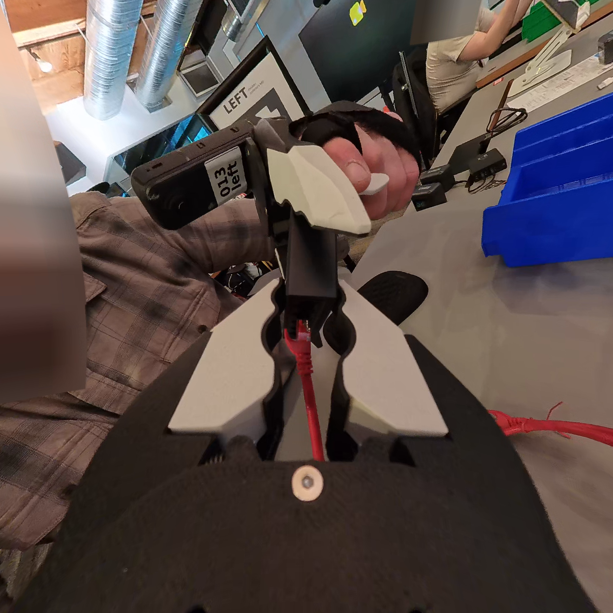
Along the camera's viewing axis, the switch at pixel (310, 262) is 0.119 m out.
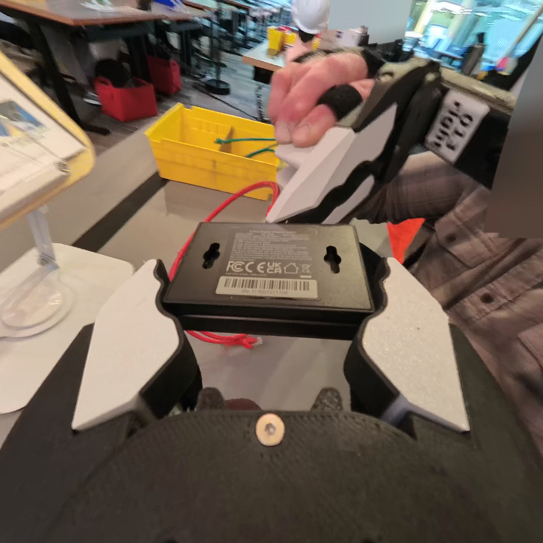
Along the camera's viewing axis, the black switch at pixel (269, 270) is 0.098 m out.
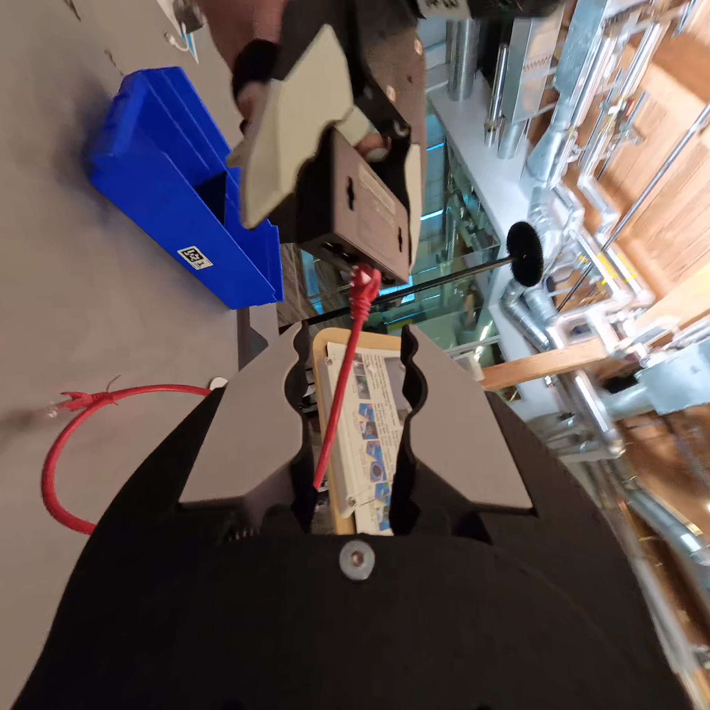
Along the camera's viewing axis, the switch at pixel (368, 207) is 0.160 m out.
